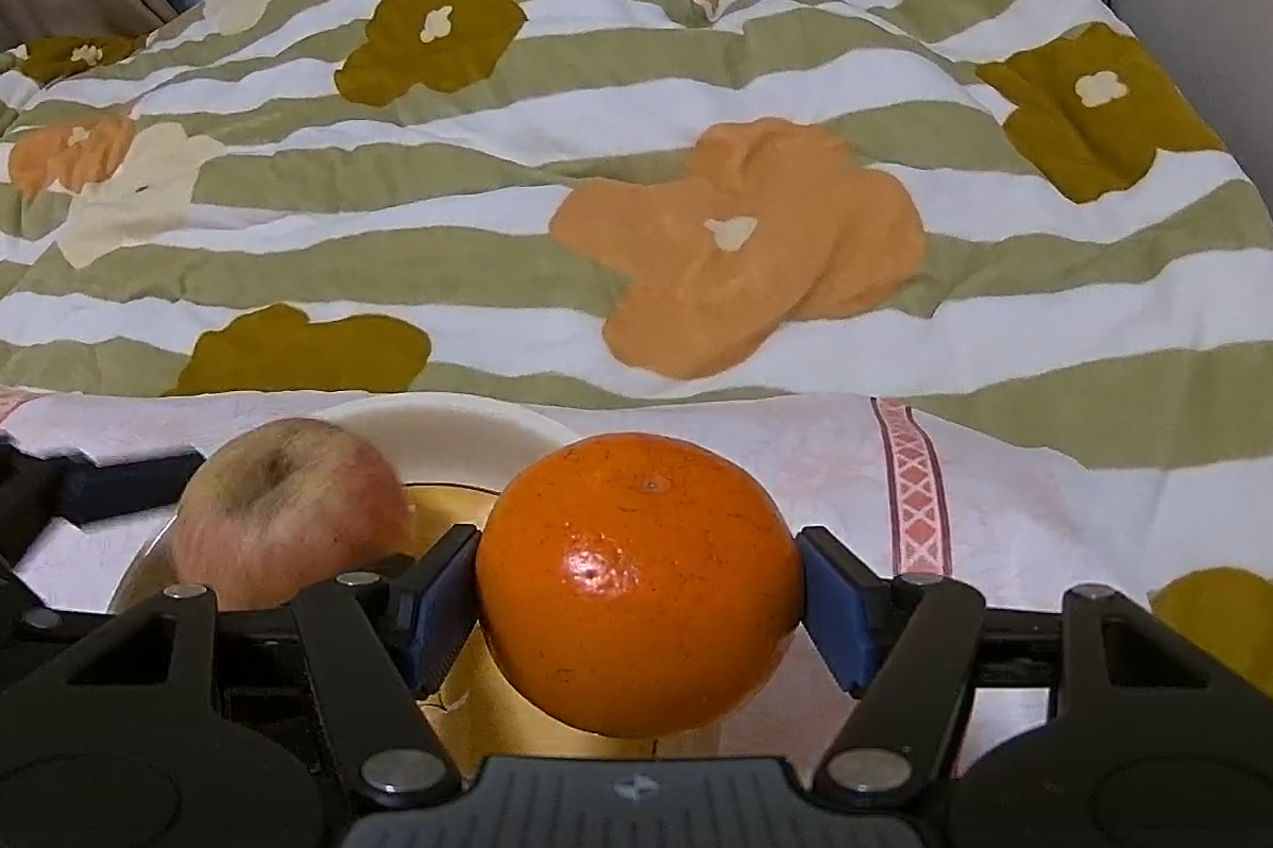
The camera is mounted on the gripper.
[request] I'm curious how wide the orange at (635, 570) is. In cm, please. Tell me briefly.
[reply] My estimate is 5.1 centimeters.
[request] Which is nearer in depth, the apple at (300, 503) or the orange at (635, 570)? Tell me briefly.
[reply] The orange is the nearer one.
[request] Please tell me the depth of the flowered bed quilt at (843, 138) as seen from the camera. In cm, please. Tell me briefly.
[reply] Its depth is about 60.5 centimeters.
